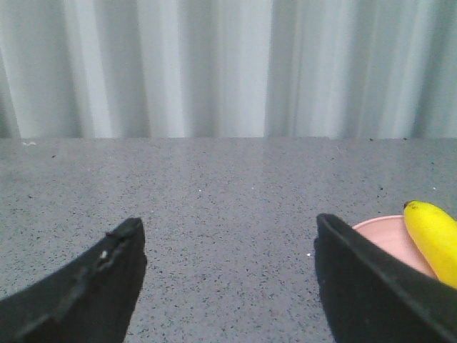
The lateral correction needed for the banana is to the right.
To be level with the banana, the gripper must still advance 191 millimeters.
